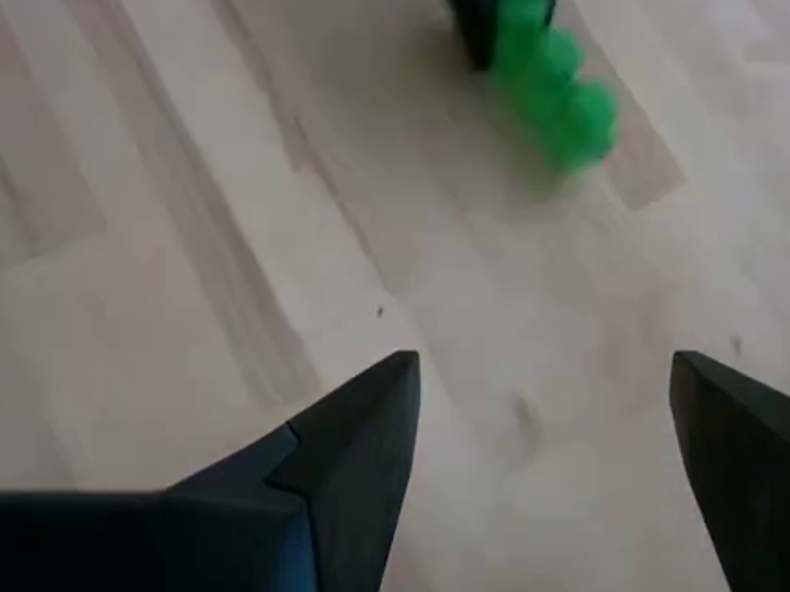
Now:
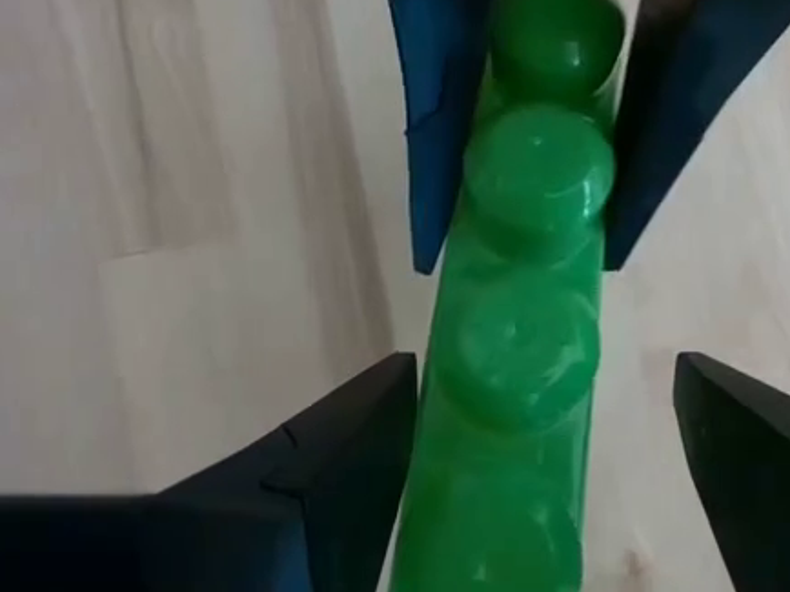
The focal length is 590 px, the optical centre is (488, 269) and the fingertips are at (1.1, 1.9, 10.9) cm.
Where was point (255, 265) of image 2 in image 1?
[133, 252]
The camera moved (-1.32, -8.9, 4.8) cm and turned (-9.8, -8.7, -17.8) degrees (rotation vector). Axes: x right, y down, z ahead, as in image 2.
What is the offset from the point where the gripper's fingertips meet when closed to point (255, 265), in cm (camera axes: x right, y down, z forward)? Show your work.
In image 1: (133, 252)
Lens distortion: small
Corrected for the turn = (133, 252) rotated by (9.8, 8.7, 17.8) degrees = (271, 65)
Parallax in y = 65 - 265 = -200 px
Pixels from centre = 65 - 269 = -204 px
Depth = (focal length * move down - pixels from centre * move ahead) / parallax = (590 * (-8.9) - (-204) * 4.8) / (-200) = (-5251 - (-979.2)) / (-200) = -4271.8 / (-200) = 21.4 cm
Right of the camera = (x - centre x) * depth / focal length = (255 - 488) * 21.4 / 590 = -8.5 cm
Down from the camera = (y - centre y) * depth / focal length = (265 - 269) * 21.4 / 590 = -0.1 cm
From the fingertips = (right, down, depth) - fingertips = (-8.5, -0.1, 21.4) - (1.1, 1.9, 10.9) = (-9.6, -2.0, 10.5) cm
Would closing now pinch that exact spot? no
